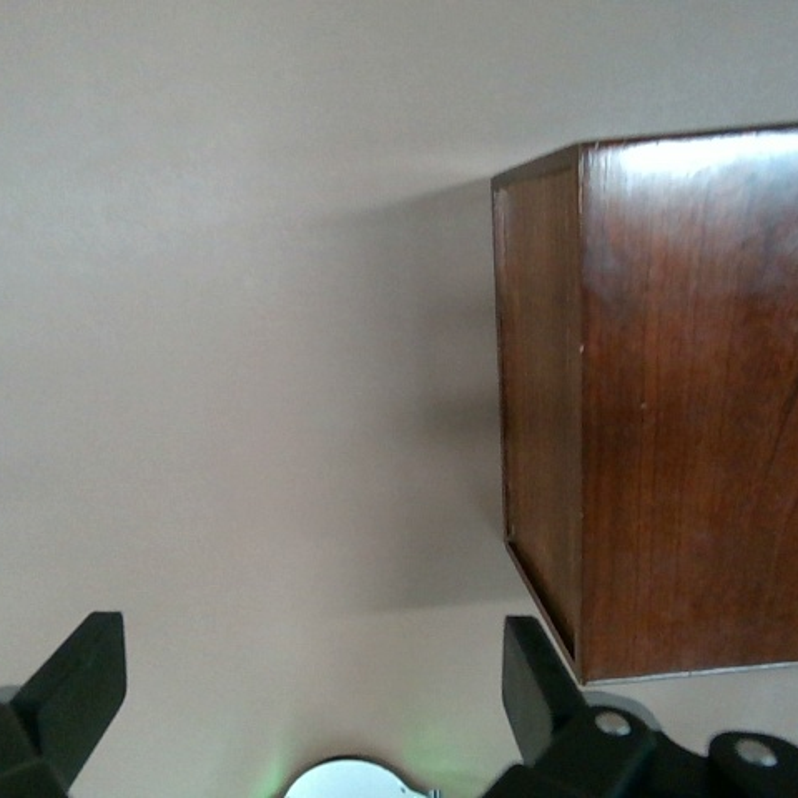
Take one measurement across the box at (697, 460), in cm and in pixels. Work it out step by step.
Real size ≈ 33.8 cm
Edges: (684, 134), (706, 668)
Size in the image = √((706 - 684)² + (668 - 134)²) = 534 px
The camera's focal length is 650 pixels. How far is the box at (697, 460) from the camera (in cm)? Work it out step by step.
Distance = focal length × real size / size in the image = 650 × 33.8 / 534 = 41.1 cm
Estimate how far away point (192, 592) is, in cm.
64.5
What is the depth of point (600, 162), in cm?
34.9
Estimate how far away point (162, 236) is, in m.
0.561
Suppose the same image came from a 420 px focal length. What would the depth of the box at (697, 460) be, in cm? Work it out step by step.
Distance = focal length × real size / size in the image = 420 × 33.8 / 534 = 26.6 cm
